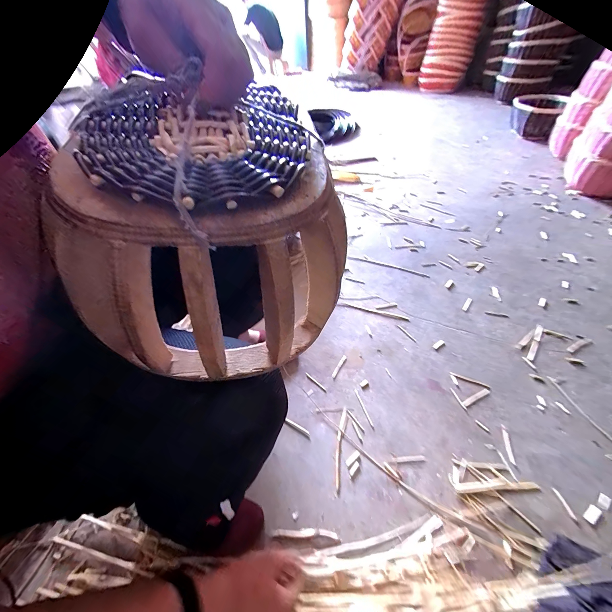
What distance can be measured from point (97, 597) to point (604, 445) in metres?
0.913

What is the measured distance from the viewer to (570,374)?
2.277 feet

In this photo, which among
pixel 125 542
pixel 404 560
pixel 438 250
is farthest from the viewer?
pixel 438 250

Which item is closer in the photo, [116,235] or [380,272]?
[116,235]

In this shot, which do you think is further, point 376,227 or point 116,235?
point 376,227

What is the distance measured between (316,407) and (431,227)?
92.8 centimetres

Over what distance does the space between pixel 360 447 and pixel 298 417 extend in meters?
0.157

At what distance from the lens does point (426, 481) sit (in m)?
0.557

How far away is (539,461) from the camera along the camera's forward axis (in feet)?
1.852

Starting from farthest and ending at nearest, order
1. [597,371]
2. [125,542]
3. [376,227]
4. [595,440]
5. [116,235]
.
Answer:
[376,227] → [597,371] → [595,440] → [125,542] → [116,235]

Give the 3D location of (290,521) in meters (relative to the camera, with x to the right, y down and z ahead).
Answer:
(-0.030, 0.424, 0.522)

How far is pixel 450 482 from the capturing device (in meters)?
0.552

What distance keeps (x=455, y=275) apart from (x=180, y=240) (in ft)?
3.256

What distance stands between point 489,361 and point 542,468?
0.253 meters

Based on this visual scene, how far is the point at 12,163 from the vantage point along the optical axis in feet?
0.554

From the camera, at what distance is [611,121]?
109.9cm

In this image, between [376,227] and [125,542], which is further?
[376,227]

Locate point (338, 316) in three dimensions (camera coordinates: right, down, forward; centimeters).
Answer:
(10.4, 3.3, 85.3)

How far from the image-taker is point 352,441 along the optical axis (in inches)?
23.96

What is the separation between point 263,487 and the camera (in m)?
0.559

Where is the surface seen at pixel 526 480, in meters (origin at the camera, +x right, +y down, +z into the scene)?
(0.452, 0.358, 0.545)

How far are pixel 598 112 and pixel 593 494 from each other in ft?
5.496

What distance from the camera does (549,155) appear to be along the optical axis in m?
1.461
